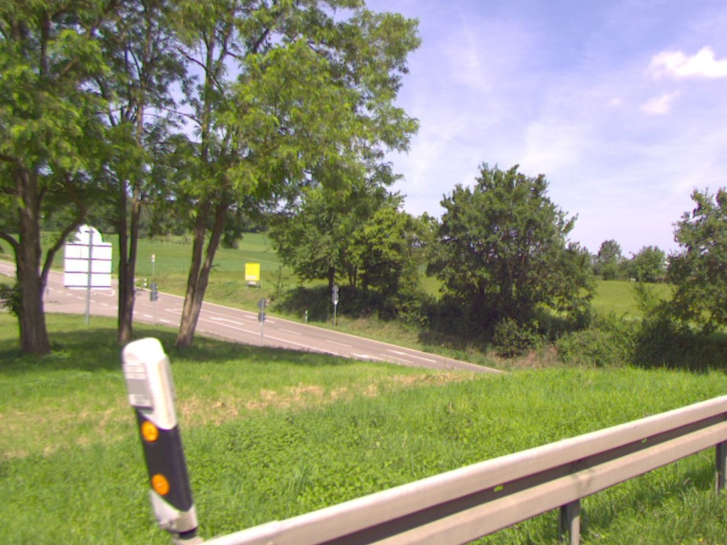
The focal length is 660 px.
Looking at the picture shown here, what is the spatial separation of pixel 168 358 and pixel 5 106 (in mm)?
8650

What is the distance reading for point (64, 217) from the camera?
1688 cm

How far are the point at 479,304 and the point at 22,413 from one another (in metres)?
36.7

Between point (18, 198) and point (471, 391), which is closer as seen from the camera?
point (471, 391)

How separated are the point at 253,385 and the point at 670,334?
1214 inches

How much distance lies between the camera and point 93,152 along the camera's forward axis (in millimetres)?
14847

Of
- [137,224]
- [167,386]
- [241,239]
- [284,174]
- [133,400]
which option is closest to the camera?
[133,400]

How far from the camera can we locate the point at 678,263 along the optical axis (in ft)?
104

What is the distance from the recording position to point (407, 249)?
49.5 meters

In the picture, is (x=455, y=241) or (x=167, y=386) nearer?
(x=167, y=386)

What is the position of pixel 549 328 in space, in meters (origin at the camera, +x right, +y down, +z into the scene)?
(11.92, 3.46, 41.31)

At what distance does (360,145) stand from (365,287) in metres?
36.3

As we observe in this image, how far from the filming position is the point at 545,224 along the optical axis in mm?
43632

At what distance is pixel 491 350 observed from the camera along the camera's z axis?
42.9 m

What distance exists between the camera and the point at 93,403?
34.5 feet

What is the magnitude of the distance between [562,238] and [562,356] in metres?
8.14

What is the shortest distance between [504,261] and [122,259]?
84.4ft

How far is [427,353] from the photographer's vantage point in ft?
145

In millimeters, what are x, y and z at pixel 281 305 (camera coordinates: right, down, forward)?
(-7515, 3006, 62710)

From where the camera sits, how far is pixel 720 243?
3128 cm

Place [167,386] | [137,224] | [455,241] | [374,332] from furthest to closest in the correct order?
1. [374,332]
2. [455,241]
3. [137,224]
4. [167,386]

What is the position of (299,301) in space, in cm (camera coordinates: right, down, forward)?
(-586, 262, 6188)

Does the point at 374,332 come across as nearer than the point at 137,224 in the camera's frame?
No
